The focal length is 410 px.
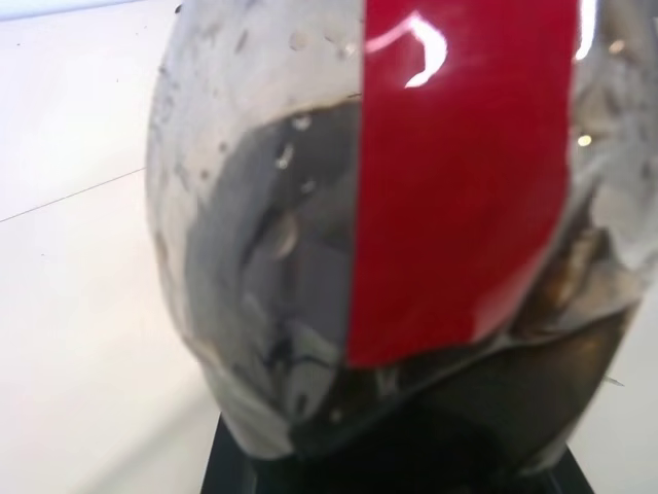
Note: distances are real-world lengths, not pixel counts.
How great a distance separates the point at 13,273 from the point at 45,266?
1.4 centimetres

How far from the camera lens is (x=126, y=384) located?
15.5 cm

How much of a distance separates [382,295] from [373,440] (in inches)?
1.99

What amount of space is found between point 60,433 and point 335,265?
0.379 ft

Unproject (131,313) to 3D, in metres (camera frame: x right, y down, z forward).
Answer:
(-0.087, 0.028, 0.177)

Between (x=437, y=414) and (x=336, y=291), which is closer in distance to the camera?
(x=437, y=414)

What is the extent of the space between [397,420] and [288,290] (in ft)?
0.17

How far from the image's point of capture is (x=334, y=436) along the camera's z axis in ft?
0.28

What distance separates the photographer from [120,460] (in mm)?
137

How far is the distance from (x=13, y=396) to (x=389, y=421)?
0.483 feet

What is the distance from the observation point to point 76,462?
0.14 metres

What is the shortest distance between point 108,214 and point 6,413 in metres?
0.11

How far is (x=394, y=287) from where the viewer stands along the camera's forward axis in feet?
0.43

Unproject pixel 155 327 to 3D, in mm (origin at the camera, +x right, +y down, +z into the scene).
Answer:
(-74, 34, 173)

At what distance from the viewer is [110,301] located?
7.17 inches

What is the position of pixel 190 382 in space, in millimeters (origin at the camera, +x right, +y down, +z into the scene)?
(-54, 52, 157)

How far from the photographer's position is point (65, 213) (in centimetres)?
22.6

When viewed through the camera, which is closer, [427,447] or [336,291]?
[427,447]

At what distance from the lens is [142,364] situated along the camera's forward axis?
16.1 centimetres

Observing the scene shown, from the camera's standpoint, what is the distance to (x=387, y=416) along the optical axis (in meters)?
0.09
